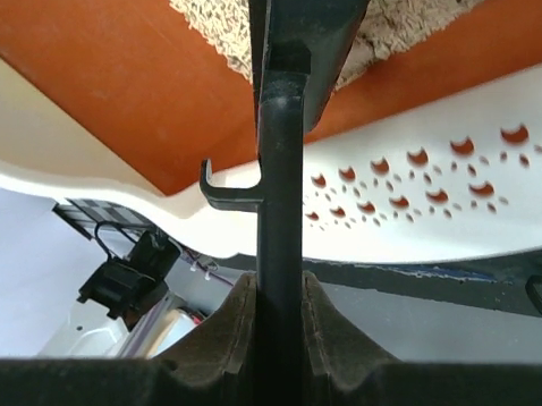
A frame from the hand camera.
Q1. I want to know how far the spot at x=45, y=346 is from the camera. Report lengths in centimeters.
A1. 54.0 cm, roughly.

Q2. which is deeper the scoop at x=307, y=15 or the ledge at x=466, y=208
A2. My answer is the ledge.

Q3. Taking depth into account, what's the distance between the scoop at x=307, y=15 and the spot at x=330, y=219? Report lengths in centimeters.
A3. Close to 10.8 cm.

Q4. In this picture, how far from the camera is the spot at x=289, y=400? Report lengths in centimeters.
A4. Estimated at 10.2 cm.

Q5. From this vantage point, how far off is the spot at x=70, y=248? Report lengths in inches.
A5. Roughly 33.7 in.

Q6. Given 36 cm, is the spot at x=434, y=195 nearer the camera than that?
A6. Yes.

